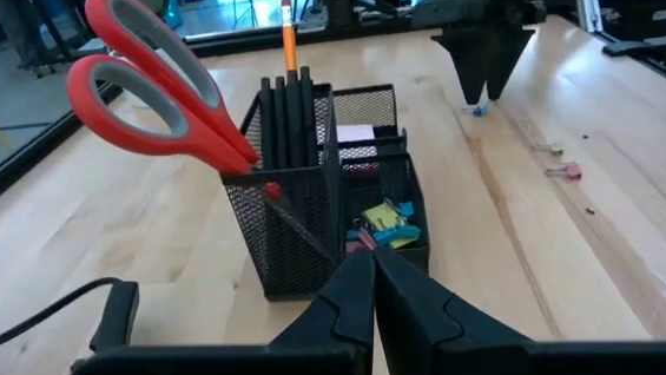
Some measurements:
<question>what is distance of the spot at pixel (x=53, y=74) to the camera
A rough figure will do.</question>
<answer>From the viewpoint of this photo, the spot at pixel (x=53, y=74) is 350 cm away.</answer>
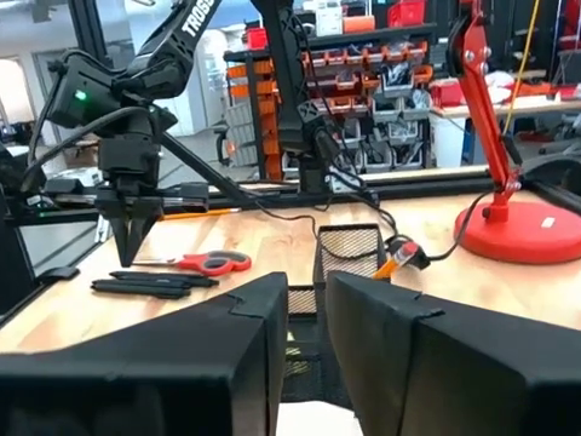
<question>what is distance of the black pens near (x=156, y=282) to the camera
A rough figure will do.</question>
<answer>From the viewpoint of this photo, the black pens near (x=156, y=282) is 48 cm away.</answer>
